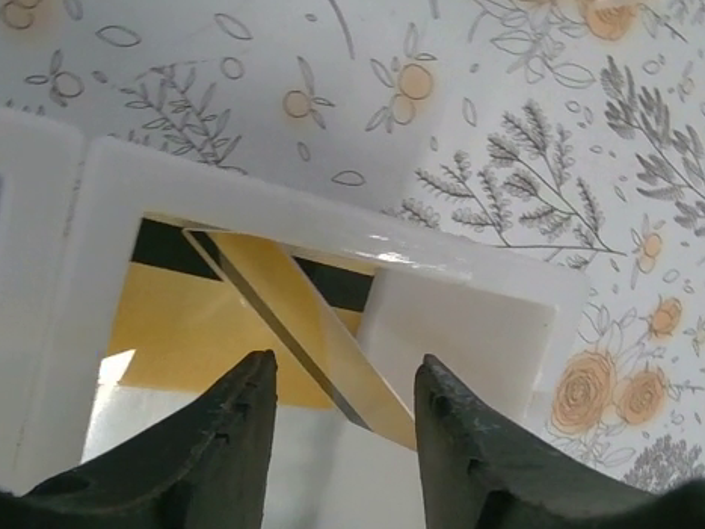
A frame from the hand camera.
1. Would the spot at (648, 303) be more than 64 cm from the camera in this shot? True or false?
False
2. Which sits closer to the camera, the spot at (147, 259) or the spot at (443, 17), in this frame?
The spot at (147, 259)
3. How far back from the spot at (44, 464) is the spot at (379, 183) along the optical axis?
10.4 cm
4. What's the z-distance of the spot at (376, 470) from the camera?
23.9 cm
5. If you stretched a string from the spot at (379, 183) straight to the spot at (147, 259), how long would it be?
8.0 cm
6. Give the depth of the spot at (622, 21) relative to the camera.
24.7 cm
7. Distance of the spot at (622, 21) relative to the spot at (443, 17)?
8.0 cm
